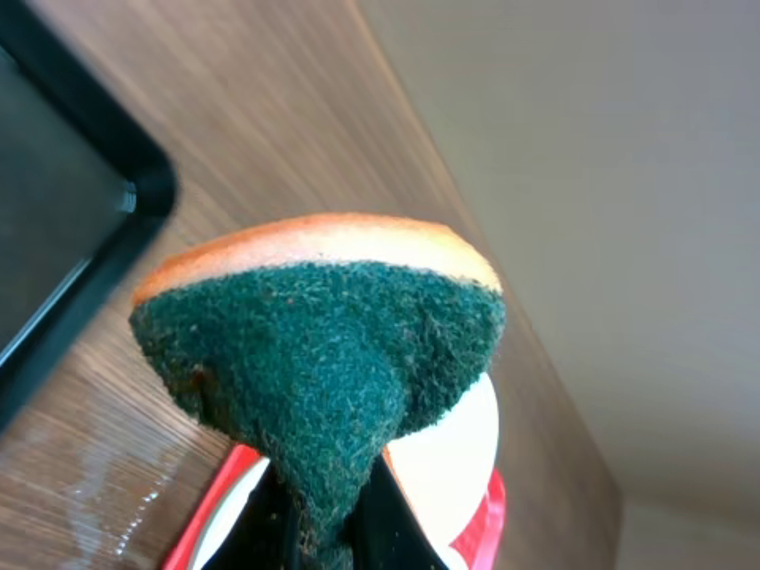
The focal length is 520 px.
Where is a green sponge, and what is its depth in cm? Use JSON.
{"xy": [317, 357], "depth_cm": 7.4}
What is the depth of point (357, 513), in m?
0.071
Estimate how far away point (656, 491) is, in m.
0.944
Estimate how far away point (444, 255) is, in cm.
7.9
